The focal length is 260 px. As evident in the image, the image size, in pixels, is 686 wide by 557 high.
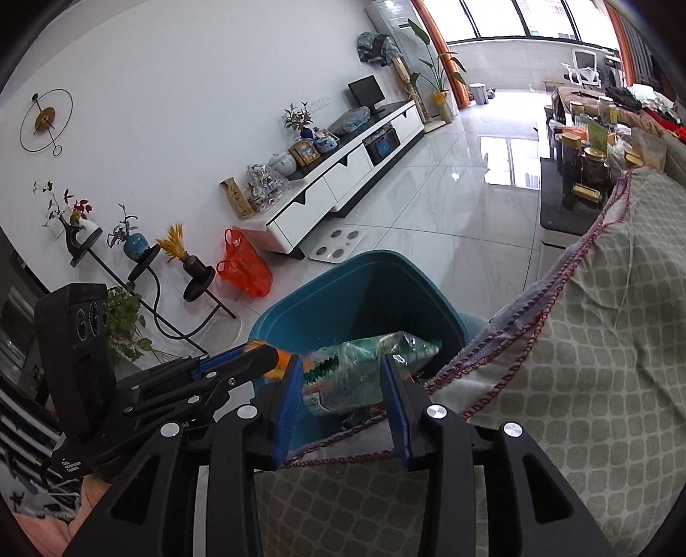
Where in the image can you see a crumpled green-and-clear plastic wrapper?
(365, 364)

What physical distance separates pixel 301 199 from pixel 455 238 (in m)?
0.88

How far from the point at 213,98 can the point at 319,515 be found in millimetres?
1881

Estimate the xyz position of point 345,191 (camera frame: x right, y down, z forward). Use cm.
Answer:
(4.4, -69.1, 166.2)

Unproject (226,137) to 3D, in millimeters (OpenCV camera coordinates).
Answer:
(-702, -987, 1319)

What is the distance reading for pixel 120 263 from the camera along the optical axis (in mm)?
1036

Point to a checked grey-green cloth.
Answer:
(579,343)

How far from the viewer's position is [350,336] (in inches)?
14.03

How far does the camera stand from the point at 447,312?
20.3 centimetres

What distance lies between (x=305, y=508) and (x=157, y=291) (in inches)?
58.18

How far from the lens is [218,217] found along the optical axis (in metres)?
1.43

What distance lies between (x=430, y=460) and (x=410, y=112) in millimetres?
2705

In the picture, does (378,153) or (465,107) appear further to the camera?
(465,107)

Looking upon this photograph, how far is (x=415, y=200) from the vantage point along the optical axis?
1.51 m

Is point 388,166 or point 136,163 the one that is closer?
point 136,163

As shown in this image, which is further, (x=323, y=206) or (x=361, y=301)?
(x=323, y=206)

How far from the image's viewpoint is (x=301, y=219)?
58.67 inches

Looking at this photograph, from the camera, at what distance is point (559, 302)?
0.299 feet

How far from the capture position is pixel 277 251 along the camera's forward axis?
1543 mm
